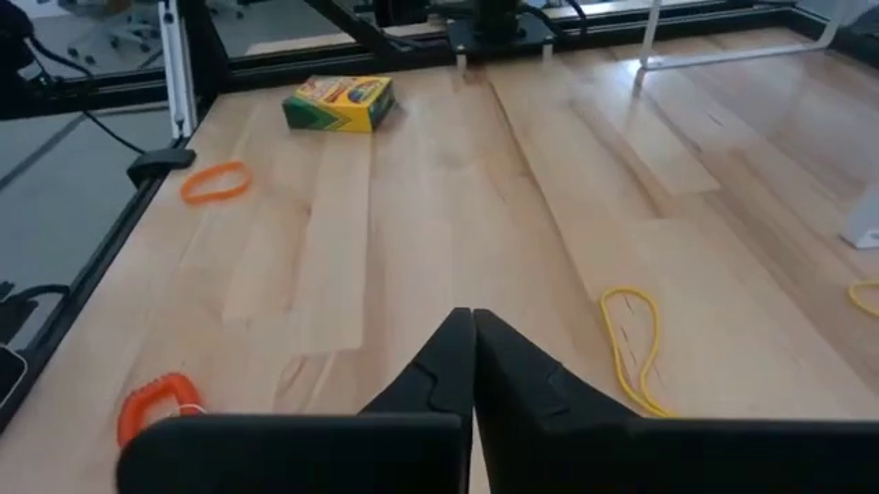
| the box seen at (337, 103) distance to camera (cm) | 44 |
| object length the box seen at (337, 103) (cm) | 11 |
